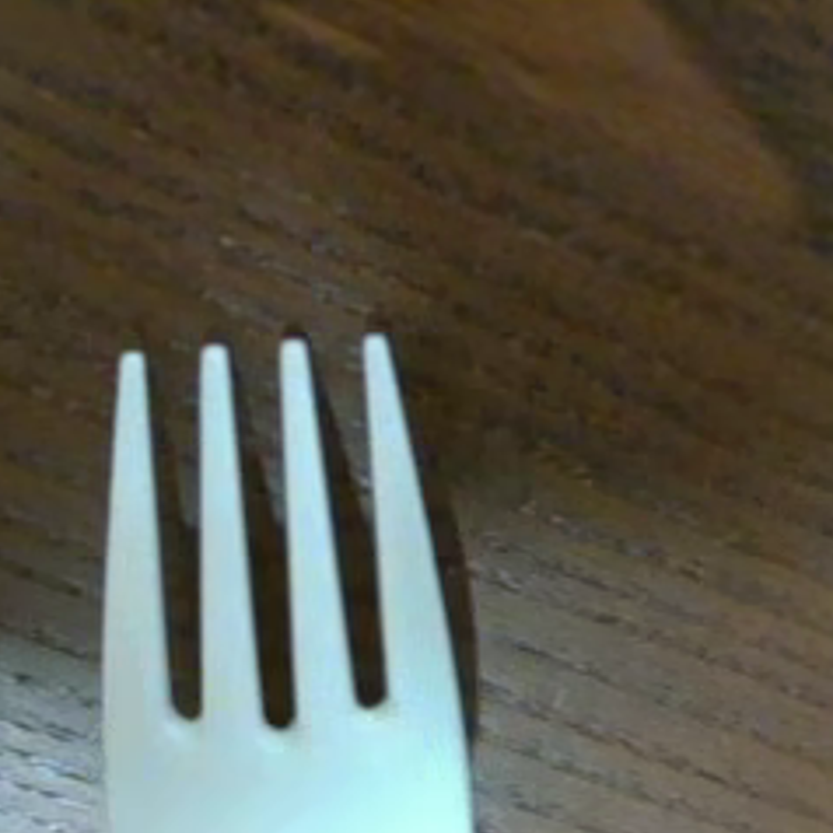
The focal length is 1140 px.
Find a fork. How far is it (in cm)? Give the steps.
Pixel: (292, 831)
Edge pixels: (107, 761), (463, 729)
Size in pixels = √((463 − 107)² + (761 − 729)²) = 357 px
Physical size ≈ 2.7 cm
Distance from the camera = focal length × physical size ÷ size in pixels = 1140 × 2.7 ÷ 357 = 8.6 cm
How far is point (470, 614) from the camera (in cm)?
8.4
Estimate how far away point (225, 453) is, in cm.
7.7
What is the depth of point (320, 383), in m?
0.075
